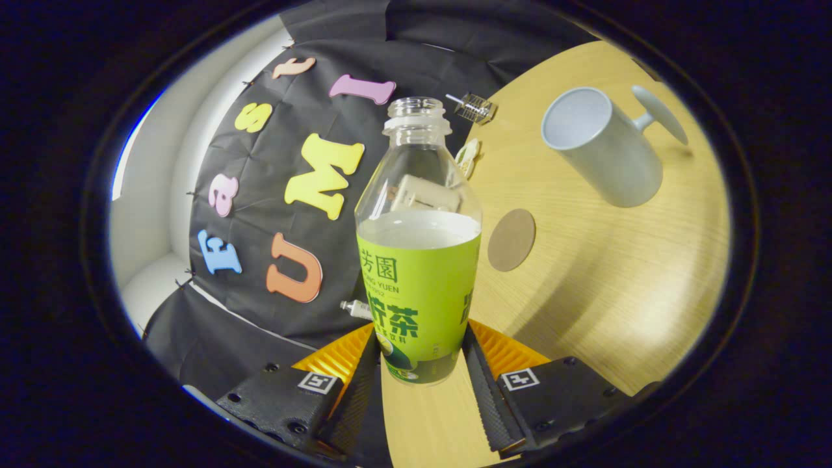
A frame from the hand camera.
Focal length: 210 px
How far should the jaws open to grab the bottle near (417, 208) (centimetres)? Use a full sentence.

The estimated width of the bottle near (417, 208) is 5.2 centimetres.

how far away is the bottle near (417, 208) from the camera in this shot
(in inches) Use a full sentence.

The range from the camera to the bottle near (417, 208) is 3.1 inches.

